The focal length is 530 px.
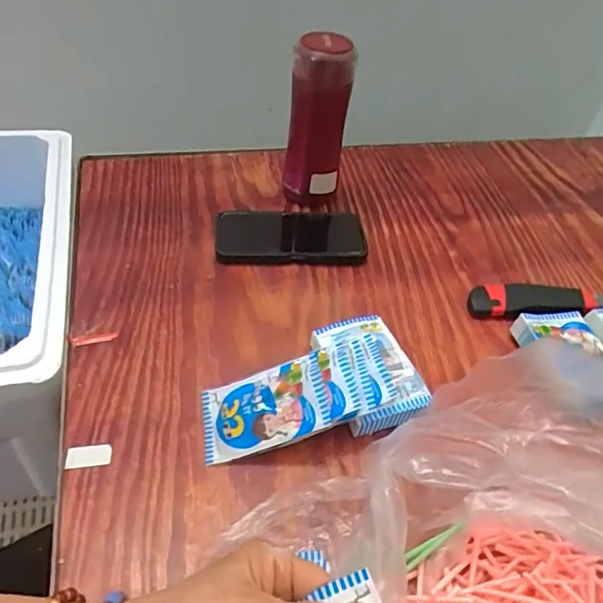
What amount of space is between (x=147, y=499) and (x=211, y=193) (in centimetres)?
38.3

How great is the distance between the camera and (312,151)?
0.617 metres

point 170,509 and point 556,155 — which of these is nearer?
point 170,509

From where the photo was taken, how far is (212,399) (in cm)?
44.6

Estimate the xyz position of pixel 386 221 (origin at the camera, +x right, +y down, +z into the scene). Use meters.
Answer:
(0.105, -0.100, 0.662)

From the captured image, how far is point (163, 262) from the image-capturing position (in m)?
0.563

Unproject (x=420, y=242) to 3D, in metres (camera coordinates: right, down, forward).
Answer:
(0.142, -0.070, 0.639)

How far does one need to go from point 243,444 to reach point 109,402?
12.2cm

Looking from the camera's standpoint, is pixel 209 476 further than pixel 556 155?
No

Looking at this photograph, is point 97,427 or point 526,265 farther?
point 526,265

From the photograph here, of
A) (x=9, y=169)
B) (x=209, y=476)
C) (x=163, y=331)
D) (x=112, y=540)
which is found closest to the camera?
(x=112, y=540)

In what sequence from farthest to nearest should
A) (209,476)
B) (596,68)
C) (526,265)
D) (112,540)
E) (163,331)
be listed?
(596,68) > (526,265) > (163,331) > (209,476) > (112,540)

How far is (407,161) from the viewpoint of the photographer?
2.495ft

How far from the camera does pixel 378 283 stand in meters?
0.578

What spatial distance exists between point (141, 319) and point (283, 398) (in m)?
0.175

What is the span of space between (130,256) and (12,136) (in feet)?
0.913

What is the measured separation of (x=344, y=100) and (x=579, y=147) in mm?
482

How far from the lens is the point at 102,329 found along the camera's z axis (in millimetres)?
499

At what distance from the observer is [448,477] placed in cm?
31.1

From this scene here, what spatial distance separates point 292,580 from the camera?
28.3 centimetres

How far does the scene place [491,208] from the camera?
700 mm

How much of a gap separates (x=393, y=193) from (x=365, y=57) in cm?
17.3

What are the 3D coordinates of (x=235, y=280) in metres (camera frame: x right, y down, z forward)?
(-0.069, -0.021, 0.555)
